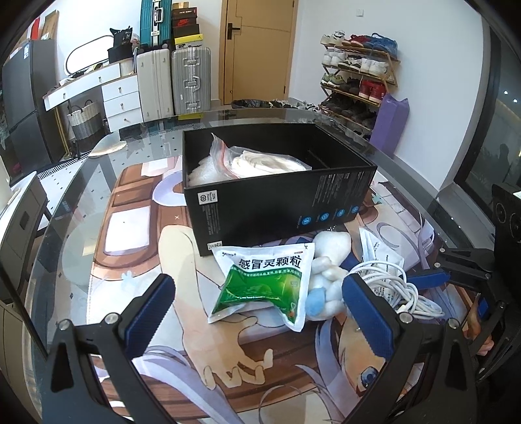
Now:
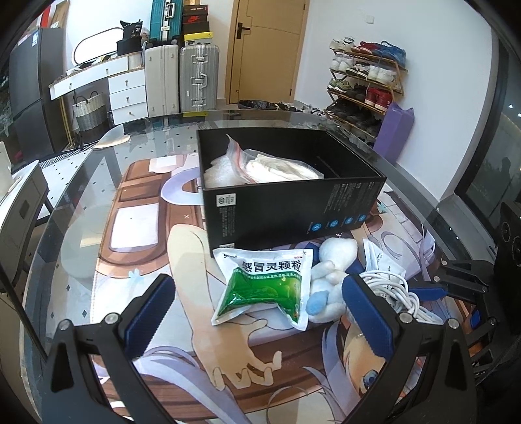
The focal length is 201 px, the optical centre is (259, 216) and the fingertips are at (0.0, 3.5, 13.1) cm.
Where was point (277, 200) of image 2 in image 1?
[261, 195]
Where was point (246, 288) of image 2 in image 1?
[239, 286]
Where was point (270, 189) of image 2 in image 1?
[253, 184]
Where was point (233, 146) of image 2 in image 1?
[218, 144]
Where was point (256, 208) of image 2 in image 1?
[241, 204]
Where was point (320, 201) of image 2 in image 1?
[308, 194]
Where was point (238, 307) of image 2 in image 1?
[231, 305]
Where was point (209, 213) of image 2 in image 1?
[193, 212]
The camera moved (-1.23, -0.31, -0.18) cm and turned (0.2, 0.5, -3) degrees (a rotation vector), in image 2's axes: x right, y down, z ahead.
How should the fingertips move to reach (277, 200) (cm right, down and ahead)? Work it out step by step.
Same point in image 1: (261, 195)
Lens distortion: small
Corrected for the turn = (261, 195) rotated by (-0.2, -0.5, 3) degrees = (260, 196)
Shift in x = 260 − 277 = -17 px
Pixels from centre = 260 − 259 = 1 px
Depth = (focal length × move right − pixels from centre × move ahead) ÷ shift = (201 × (-1.23) − 1 × (-0.18)) ÷ (-17) = (-247.23 − (-0.18)) ÷ (-17) = -247.05 ÷ (-17) = 14.5 cm
Right of the camera = (x − centre x) × depth ÷ focal length = (277 − 259) × 14.5 ÷ 201 = 1.3 cm
Down from the camera = (y − centre y) × depth ÷ focal length = (200 − 216) × 14.5 ÷ 201 = -1.2 cm
From the fingertips = (right, down, depth) − fingertips = (1.3, -1.2, 14.5) − (0.0, 3.5, 13.1) = (1.3, -4.7, 1.4) cm
Would the fingertips close on that exact spot? no
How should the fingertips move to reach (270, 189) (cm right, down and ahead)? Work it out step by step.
Same point in image 1: (253, 184)
Lens distortion: small
Corrected for the turn = (253, 184) rotated by (-0.2, -0.5, 3) degrees = (253, 184)
Shift in x = 253 − 270 = -17 px
Pixels from centre = 253 − 259 = -6 px
Depth = (focal length × move right − pixels from centre × move ahead) ÷ shift = (201 × (-1.23) − (-6) × (-0.18)) ÷ (-17) = (-247.23 − 1.08) ÷ (-17) = -248.31 ÷ (-17) = 14.6 cm
Right of the camera = (x − centre x) × depth ÷ focal length = (270 − 259) × 14.6 ÷ 201 = 0.8 cm
Down from the camera = (y − centre y) × depth ÷ focal length = (189 − 216) × 14.6 ÷ 201 = -2.0 cm
From the fingertips = (right, down, depth) − fingertips = (0.8, -2.0, 14.6) − (0.0, 3.5, 13.1) = (0.8, -5.5, 1.5) cm
Would the fingertips close on that exact spot? no
